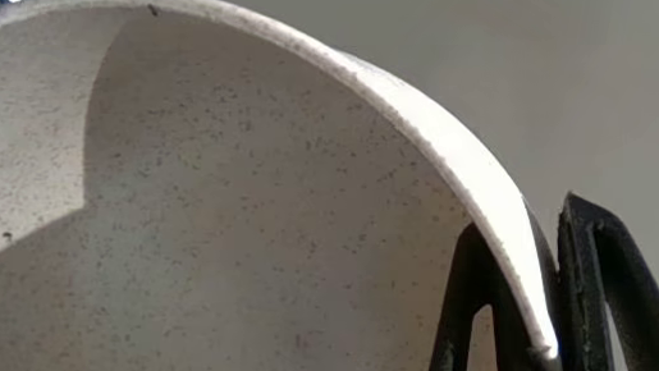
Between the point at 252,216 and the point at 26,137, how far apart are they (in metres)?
0.043

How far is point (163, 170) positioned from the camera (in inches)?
6.80

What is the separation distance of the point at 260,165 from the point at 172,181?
0.019 meters

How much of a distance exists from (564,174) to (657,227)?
0.033 meters

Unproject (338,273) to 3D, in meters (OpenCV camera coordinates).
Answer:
(0.002, 0.017, 0.166)

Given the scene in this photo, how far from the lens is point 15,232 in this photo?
0.589ft

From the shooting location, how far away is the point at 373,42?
0.839ft

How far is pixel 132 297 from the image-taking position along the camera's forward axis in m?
0.183

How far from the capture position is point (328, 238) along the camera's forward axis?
165 mm

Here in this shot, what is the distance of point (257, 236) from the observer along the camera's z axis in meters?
0.171

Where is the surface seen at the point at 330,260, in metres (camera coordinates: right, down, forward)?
(0.001, 0.015, 0.166)

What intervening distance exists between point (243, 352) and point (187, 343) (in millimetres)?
13

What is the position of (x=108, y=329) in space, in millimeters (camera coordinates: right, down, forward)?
(-46, 31, 185)

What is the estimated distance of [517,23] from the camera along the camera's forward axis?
23.5 centimetres

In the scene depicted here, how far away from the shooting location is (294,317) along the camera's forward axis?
17.2 centimetres

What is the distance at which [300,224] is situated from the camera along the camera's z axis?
16.7cm
